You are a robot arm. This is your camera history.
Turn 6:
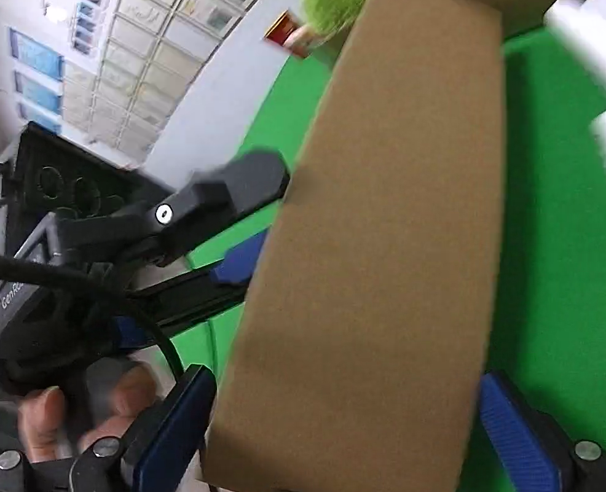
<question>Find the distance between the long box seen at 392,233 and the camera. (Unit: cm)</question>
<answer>12.0 cm.</answer>
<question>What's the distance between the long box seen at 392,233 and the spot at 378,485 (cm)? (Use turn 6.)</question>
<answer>8.0 cm.</answer>
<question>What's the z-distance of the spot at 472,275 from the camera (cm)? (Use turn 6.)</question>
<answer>11.8 cm.</answer>
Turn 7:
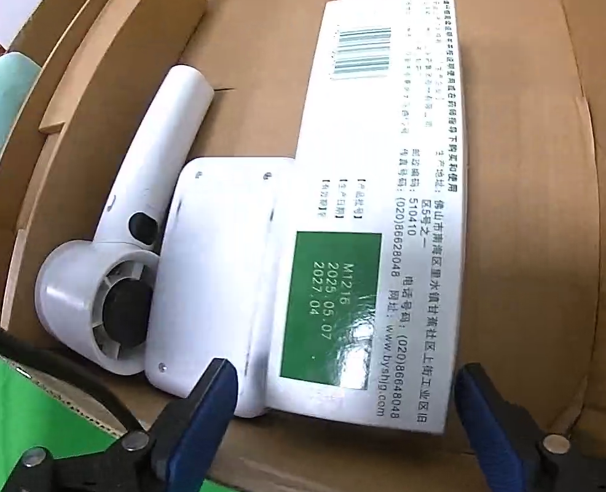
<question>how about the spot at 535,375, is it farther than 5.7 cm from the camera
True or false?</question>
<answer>True.</answer>
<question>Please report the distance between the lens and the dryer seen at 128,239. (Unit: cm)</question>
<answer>15.9 cm.</answer>
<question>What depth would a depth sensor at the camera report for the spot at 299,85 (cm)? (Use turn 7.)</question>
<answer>18.6 cm.</answer>
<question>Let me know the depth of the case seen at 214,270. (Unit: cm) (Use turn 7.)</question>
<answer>14.2 cm.</answer>
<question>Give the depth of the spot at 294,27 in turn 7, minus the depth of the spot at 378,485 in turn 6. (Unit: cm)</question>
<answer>10.6 cm.</answer>
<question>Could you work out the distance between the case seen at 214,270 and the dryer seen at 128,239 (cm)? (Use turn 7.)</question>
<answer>5.0 cm.</answer>
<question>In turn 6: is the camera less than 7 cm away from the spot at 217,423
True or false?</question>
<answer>False.</answer>
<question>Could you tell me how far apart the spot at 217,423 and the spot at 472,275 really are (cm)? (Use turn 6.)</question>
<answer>9.4 cm.</answer>
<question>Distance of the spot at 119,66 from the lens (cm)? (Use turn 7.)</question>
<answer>18.3 cm.</answer>
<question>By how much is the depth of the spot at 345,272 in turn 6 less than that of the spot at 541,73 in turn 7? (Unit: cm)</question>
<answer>2.9 cm.</answer>
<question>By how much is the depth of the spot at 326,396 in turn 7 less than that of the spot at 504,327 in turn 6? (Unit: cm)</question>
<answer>3.0 cm.</answer>
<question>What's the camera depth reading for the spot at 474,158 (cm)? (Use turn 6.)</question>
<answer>13.3 cm.</answer>
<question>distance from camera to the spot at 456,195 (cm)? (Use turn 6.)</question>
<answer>12.7 cm.</answer>
